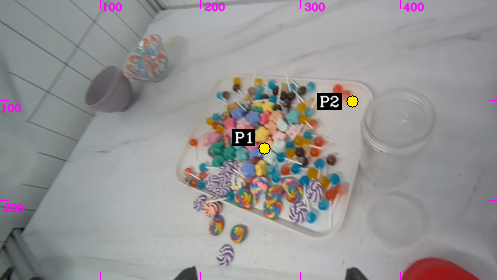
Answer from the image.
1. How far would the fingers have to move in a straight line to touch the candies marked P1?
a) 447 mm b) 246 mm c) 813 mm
b)
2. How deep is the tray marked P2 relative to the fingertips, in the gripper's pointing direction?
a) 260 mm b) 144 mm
a)
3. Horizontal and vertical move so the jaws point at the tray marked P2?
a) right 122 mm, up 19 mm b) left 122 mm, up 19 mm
a)
